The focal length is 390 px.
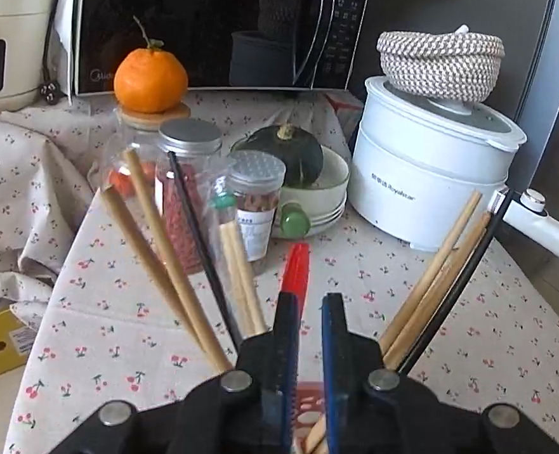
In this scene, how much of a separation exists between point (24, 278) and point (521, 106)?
83.7 centimetres

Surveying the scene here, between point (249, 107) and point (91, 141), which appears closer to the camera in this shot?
point (91, 141)

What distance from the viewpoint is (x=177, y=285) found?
13.3 cm

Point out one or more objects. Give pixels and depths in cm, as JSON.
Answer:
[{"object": "red utensil", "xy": [295, 268], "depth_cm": 16.7}, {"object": "white electric pot", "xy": [431, 176], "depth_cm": 42.6}, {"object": "squash", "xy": [289, 148], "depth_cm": 44.1}, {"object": "microwave", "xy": [221, 5], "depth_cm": 46.1}, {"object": "cherry-print tablecloth", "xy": [488, 354], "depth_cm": 35.0}, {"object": "wrapped chopsticks", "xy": [237, 278], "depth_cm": 16.4}]

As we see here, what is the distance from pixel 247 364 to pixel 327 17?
0.579 metres

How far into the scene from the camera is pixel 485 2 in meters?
0.536

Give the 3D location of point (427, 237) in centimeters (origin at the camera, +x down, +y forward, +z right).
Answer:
(1.5, 47.5, 18.9)

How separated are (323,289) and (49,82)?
48.4cm

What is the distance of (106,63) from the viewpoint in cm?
42.6

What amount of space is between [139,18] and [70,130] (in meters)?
0.176

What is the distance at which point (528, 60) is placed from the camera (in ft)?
1.651

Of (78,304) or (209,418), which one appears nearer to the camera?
(209,418)

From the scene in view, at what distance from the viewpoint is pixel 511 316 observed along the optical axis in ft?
1.322

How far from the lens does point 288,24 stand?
0.525m

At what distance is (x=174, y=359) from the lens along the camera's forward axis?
0.300 meters

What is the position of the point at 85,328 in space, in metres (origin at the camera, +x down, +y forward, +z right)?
(0.089, 0.303, -0.170)

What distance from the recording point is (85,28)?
1.261 ft

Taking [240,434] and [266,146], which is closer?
[240,434]
